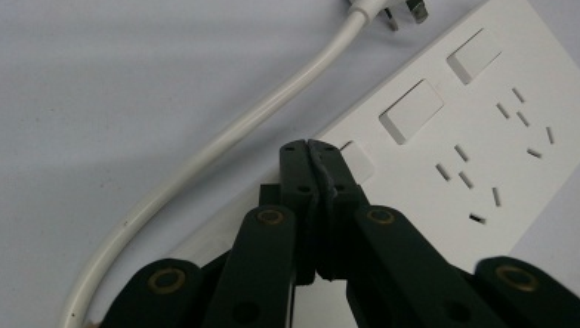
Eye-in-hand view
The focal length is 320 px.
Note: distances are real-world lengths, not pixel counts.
Can you measure the spot at pixel (298, 67) to the spot at pixel (77, 269)? Tell me briefly.
Answer:
Somewhere around 12.0 centimetres.
Of the two, the spot at pixel (48, 185) and the spot at pixel (298, 67), which is closest to the camera? Tell me briefly.
Answer:
The spot at pixel (48, 185) is closest.
Ranking the spot at pixel (77, 269) and the spot at pixel (278, 12) by distance from the camera, which comes out farther? Tell me briefly.
Answer:
The spot at pixel (278, 12) is deeper.
Can you tell how much farther the camera is from the spot at pixel (123, 93) than from the spot at pixel (395, 260)? Tell me briefly.
Answer:
Approximately 6.4 centimetres.
How far from the camera would you say the spot at pixel (336, 132) is? Tell me briefly.
Answer:
I'd estimate 11.9 centimetres.
